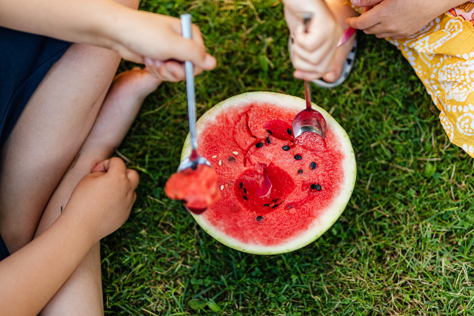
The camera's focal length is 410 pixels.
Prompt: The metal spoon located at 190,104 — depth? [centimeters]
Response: 40.7 centimeters

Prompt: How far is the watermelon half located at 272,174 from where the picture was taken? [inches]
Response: 21.1 inches

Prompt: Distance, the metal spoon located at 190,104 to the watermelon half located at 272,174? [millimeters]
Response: 174 millimeters

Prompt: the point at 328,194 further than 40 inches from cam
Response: no

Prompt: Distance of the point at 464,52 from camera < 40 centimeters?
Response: no

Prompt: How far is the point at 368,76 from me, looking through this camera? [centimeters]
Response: 65.2 centimeters

